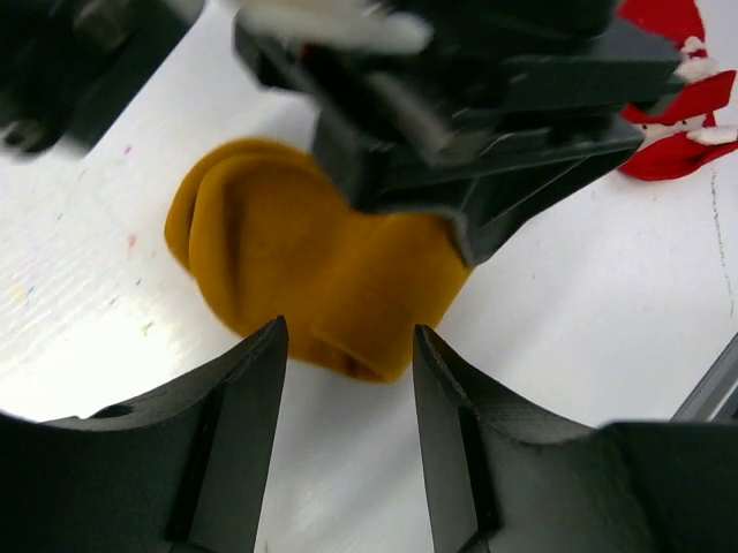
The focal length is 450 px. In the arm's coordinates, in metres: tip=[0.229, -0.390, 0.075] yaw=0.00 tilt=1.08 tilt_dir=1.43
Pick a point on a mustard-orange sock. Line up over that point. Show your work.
Mustard-orange sock: pixel (288, 254)
Where the gripper would land: (334, 337)
Error right in the image: about -0.017 m
Error up in the image: about 0.038 m
Image right, in the arm's axes = (cos(yaw), sin(yaw)) = (cos(0.00), sin(0.00)) = (1.000, 0.000)
Image up, in the arm's axes = (-sin(yaw), cos(yaw)) = (0.000, 1.000)
Move = error right * image right + error up * image up = -0.017 * (1.000, 0.000) + 0.038 * (0.000, 1.000) = (-0.017, 0.038) m
Goal = tip + move = (0.229, -0.390) + (-0.017, 0.038) = (0.212, -0.352) m
Length of the move = sqrt((-0.017)^2 + 0.038^2) = 0.042 m
Lined up to begin with (within 0.02 m)? 0.042 >= 0.02, so no
